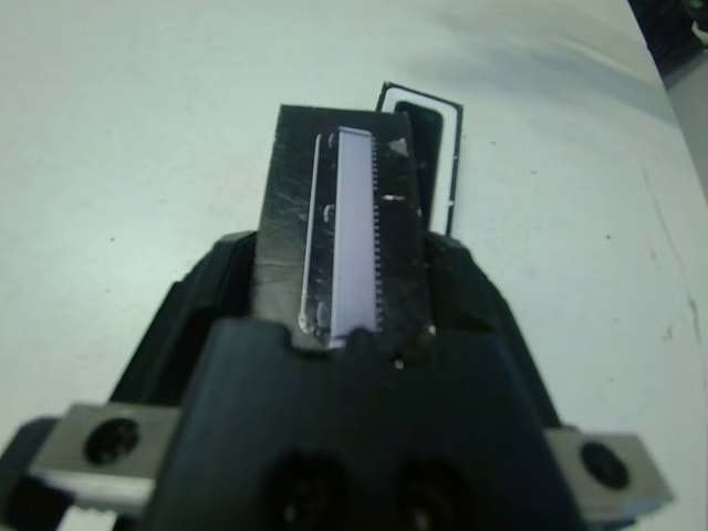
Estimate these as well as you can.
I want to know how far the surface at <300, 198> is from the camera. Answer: Approximately 0.103 meters.
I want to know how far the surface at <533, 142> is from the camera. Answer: Approximately 0.217 meters.
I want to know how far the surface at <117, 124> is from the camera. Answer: Approximately 0.166 meters.
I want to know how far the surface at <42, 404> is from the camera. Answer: Approximately 0.109 meters.
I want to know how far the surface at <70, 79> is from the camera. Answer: Approximately 0.174 meters.
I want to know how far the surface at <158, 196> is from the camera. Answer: Approximately 0.151 meters.
